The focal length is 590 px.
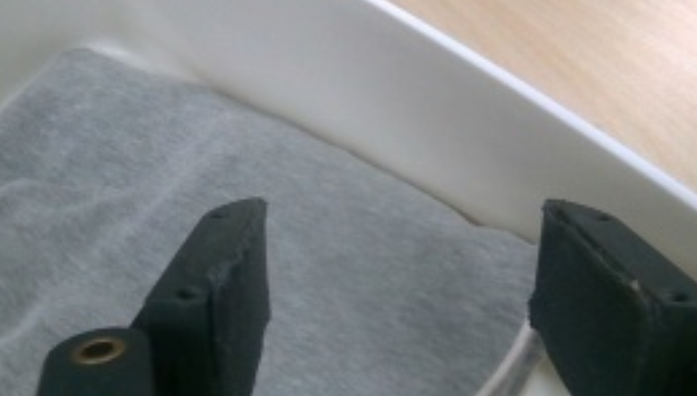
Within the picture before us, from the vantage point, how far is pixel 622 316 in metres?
0.07

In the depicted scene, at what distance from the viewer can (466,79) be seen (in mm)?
143

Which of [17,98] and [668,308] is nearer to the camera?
[668,308]

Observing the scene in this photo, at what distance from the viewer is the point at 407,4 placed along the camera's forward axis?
27.5 centimetres

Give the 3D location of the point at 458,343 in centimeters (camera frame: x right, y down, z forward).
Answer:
(2.7, 3.6, 14.4)

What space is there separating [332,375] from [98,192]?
0.381 ft

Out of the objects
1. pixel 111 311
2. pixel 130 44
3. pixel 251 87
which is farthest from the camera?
pixel 130 44

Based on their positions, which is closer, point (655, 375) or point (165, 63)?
point (655, 375)

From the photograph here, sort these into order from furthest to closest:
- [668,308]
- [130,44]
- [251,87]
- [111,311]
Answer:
[130,44]
[251,87]
[111,311]
[668,308]

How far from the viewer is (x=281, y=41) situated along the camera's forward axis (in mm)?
188

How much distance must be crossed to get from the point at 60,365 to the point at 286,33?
0.14m

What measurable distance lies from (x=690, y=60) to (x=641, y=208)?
160 millimetres

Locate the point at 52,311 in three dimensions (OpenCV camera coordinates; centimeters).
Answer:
(-8.9, 3.4, 17.5)

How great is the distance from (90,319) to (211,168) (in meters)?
0.06

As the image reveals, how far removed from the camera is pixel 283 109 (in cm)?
21.2

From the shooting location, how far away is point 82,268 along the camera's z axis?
0.20 meters

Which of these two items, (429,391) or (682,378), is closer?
(682,378)

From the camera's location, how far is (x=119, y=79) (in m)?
0.23

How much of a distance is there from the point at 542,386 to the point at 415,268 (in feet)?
0.22

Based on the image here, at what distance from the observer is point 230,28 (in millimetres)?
204

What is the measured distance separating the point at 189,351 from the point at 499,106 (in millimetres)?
98

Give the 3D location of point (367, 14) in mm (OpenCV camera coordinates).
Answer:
(5, -47, 151)

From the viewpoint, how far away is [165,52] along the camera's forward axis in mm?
245
